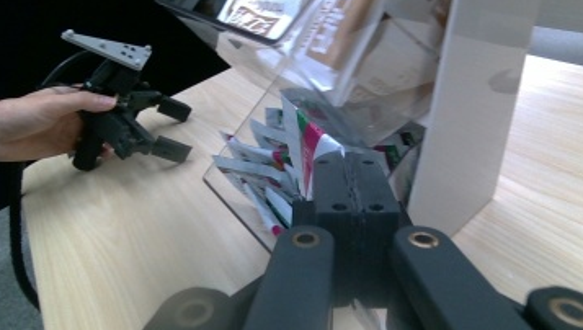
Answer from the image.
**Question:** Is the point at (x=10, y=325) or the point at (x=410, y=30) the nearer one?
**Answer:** point at (x=410, y=30)

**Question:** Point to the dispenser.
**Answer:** (x=471, y=87)

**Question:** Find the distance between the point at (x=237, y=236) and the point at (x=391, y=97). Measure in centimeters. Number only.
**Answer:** 20.4

